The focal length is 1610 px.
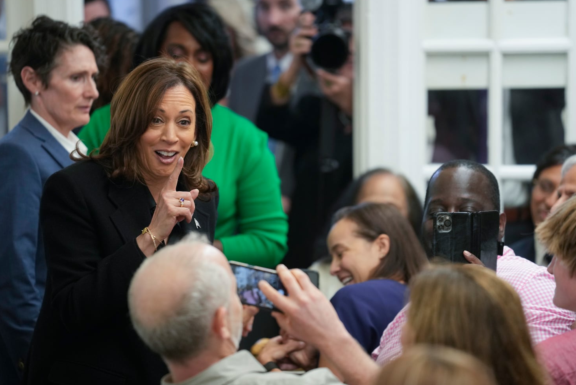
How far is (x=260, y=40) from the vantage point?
13807mm

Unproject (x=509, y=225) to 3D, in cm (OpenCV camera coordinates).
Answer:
(96, 14, 700)

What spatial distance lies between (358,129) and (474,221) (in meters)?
3.19

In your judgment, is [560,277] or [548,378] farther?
[560,277]

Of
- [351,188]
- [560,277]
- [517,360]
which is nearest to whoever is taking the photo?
[517,360]

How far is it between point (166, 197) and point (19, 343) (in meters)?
1.10

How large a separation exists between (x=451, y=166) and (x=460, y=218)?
1.63ft

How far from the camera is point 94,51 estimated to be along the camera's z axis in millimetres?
5647

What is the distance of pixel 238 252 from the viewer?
556 centimetres

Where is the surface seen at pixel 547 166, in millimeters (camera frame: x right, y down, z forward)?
(1035, -104, 6415)

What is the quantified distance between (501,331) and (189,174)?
169 centimetres

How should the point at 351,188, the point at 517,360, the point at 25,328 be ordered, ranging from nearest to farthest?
the point at 517,360 < the point at 25,328 < the point at 351,188

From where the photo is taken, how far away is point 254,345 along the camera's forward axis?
504 centimetres

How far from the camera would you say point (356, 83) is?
7.26m

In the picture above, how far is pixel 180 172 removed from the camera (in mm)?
4307

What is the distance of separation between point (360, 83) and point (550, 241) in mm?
3642

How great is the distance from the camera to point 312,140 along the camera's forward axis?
26.8 ft

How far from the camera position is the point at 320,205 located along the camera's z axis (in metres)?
7.68

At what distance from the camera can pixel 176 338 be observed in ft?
9.71

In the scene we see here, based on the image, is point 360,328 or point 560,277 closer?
point 560,277

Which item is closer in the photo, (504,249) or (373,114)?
(504,249)

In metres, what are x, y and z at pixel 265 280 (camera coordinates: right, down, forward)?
(-0.05, 0.19, 3.54)

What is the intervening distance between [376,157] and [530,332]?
4.31 meters
